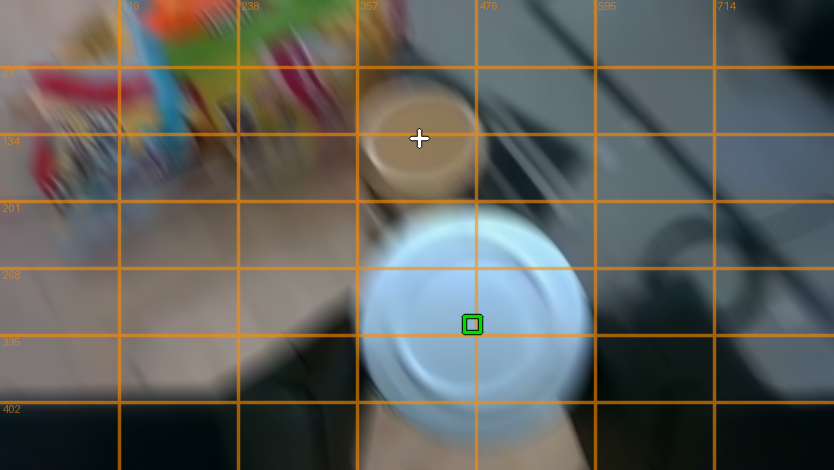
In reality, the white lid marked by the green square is five centimetres wide.
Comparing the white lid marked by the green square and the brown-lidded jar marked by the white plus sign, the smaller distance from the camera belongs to the white lid.
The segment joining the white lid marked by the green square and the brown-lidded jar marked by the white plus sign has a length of fourteen centimetres.
